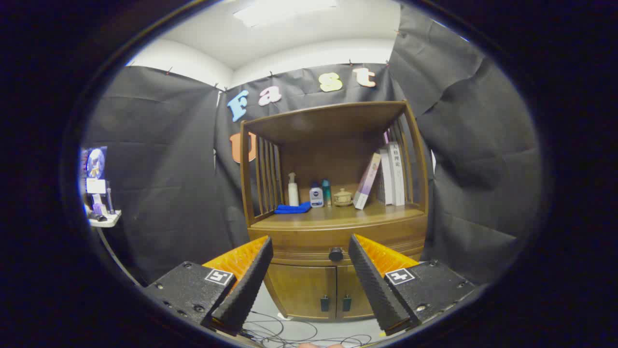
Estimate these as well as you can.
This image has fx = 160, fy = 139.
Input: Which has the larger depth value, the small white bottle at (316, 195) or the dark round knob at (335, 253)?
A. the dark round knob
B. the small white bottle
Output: B.
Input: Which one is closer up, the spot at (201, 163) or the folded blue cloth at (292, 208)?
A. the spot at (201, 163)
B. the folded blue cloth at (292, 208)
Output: B.
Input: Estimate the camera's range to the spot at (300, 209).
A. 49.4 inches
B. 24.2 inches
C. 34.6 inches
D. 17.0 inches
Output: B.
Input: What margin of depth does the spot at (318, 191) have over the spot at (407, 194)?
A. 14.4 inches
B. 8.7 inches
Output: B.
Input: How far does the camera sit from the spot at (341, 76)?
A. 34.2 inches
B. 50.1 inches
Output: B.
